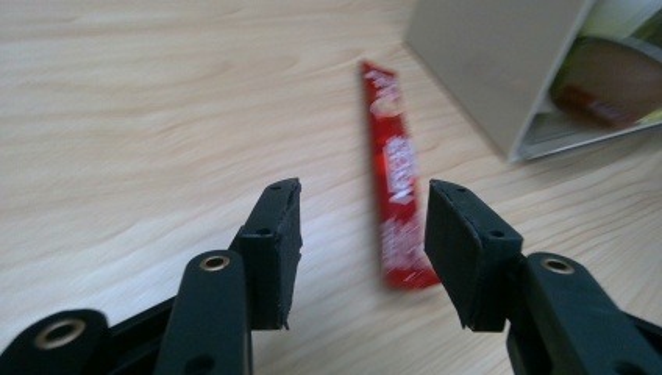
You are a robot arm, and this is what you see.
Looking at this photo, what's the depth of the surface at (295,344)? 4.7 inches
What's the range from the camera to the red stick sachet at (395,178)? 6.1 inches
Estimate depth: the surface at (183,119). 6.7 inches
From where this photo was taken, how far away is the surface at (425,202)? 6.6 inches
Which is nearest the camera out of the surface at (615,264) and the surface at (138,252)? the surface at (138,252)
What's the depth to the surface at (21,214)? 5.0 inches
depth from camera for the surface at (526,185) 7.4 inches
